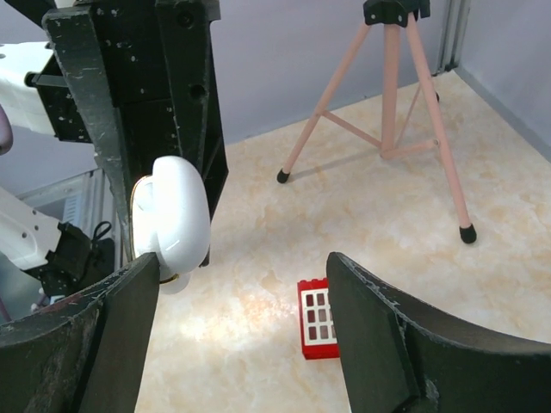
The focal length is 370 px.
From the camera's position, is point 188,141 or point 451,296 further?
point 451,296

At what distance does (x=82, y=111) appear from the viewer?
168mm

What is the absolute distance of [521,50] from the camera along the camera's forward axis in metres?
0.62

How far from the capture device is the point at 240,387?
475mm

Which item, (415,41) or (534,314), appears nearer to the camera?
(415,41)

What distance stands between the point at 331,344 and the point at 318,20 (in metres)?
0.54

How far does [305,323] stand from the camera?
0.47 meters

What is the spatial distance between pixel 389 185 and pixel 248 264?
10.40 inches

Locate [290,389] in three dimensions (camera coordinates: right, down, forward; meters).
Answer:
(0.018, 0.228, 0.463)

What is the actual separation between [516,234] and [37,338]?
1.961 ft

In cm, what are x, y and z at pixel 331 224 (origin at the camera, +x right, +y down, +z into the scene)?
(8.7, 2.9, 59.7)

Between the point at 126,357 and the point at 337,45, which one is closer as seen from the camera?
the point at 126,357

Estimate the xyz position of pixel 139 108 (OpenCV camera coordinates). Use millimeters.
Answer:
(-72, -52, 194)

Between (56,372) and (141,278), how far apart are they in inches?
2.12

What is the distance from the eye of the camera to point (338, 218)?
60.1 centimetres

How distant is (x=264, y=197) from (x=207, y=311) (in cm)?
21.9

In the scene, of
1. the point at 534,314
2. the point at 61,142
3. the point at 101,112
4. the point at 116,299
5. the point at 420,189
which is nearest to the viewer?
the point at 116,299

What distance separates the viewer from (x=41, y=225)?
0.47 meters

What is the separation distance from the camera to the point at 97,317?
0.08 meters

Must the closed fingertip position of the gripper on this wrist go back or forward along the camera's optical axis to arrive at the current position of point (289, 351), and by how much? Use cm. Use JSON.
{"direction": "forward", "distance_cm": 34.3}

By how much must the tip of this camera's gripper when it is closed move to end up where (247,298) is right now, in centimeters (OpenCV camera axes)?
(-2.9, 11.4, 40.1)

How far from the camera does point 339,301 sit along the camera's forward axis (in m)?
0.13

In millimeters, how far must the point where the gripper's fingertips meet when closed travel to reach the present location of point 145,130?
101

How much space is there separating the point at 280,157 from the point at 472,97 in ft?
1.21

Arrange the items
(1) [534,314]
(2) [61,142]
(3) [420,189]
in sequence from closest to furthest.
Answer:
(1) [534,314]
(3) [420,189]
(2) [61,142]

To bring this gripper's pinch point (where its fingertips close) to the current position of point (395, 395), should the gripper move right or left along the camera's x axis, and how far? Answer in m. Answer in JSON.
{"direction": "right", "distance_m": 0.039}

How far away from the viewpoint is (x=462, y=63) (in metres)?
0.78
